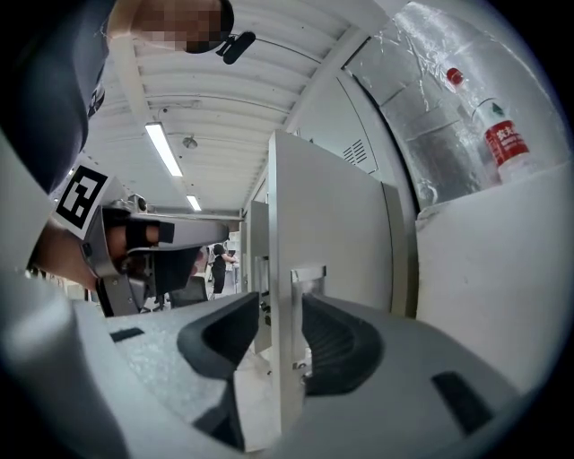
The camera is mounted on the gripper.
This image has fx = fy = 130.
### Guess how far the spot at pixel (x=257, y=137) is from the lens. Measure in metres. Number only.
1.84

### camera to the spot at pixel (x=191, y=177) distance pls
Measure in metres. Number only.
2.68

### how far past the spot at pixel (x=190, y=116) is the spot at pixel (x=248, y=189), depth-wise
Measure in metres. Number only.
2.36

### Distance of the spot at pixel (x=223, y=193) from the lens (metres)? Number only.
3.67

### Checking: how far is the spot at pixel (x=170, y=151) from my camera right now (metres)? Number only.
1.37

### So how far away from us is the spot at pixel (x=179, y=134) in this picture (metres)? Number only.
1.32

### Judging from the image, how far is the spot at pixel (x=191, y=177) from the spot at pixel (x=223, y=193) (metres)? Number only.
1.08

